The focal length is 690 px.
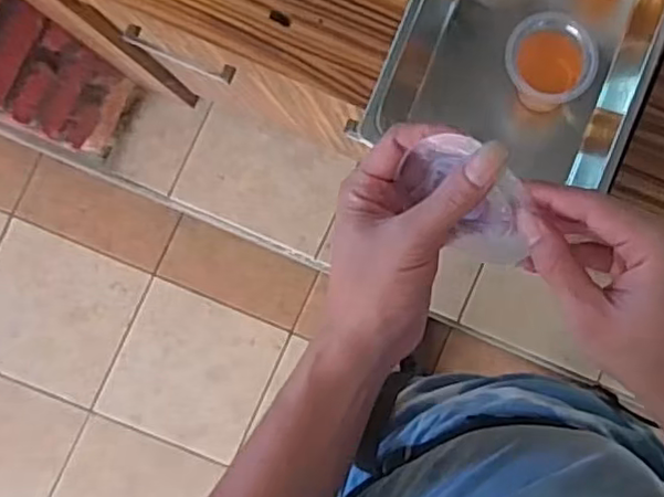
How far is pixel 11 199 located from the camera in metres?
1.541

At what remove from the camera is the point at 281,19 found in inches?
30.76

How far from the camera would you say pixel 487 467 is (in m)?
0.392

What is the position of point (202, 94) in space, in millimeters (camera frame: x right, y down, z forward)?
(-218, -283, 1385)

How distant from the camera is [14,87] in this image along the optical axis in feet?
3.677

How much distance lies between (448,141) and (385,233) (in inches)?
2.43

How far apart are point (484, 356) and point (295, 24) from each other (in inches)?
32.22

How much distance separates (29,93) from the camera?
1156 millimetres

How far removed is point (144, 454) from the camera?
1.474 m

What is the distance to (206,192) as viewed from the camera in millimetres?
1384

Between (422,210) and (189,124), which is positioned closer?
(422,210)

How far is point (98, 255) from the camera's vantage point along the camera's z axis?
1513mm

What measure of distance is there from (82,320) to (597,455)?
127.7 centimetres

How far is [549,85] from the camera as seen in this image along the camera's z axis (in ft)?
2.311

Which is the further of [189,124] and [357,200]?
[189,124]

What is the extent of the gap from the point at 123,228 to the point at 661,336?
131.6 cm

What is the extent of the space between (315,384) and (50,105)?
967 millimetres

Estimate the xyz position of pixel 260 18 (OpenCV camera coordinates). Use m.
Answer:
(-0.065, -0.244, 0.783)

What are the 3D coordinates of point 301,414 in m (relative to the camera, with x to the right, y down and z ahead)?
(-0.013, 0.092, 0.391)

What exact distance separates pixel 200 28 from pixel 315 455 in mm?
559
